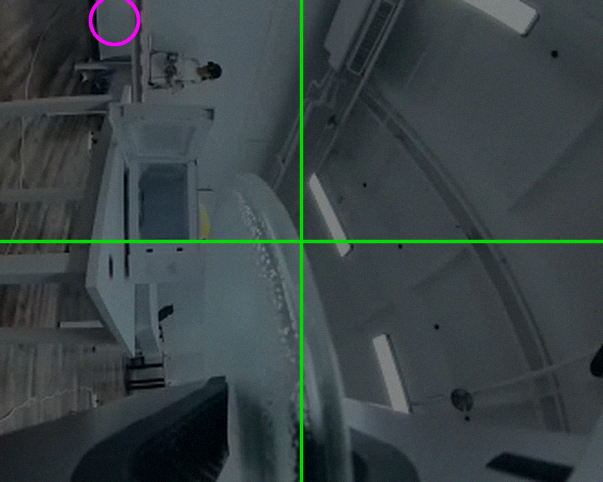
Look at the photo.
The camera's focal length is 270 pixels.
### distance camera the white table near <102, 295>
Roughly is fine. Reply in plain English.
It's 45 centimetres away.

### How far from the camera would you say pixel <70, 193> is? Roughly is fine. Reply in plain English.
About 99 centimetres from the camera.

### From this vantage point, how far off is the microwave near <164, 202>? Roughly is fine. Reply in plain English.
It's 100 centimetres away.

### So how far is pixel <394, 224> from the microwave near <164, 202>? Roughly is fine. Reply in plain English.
About 291 centimetres, straight-line.

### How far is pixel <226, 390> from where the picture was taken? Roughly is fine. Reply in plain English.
Roughly 10 centimetres from the viewpoint.

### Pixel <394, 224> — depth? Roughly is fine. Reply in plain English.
Its depth is about 338 centimetres.

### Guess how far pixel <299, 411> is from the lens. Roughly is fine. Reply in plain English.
Roughly 7 centimetres from the viewpoint.

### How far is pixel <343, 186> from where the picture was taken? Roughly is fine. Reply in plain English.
I'd estimate 407 centimetres.

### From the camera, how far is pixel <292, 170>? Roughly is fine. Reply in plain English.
438 centimetres or so.

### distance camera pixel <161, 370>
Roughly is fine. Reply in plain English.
It's roughly 409 centimetres from the lens.

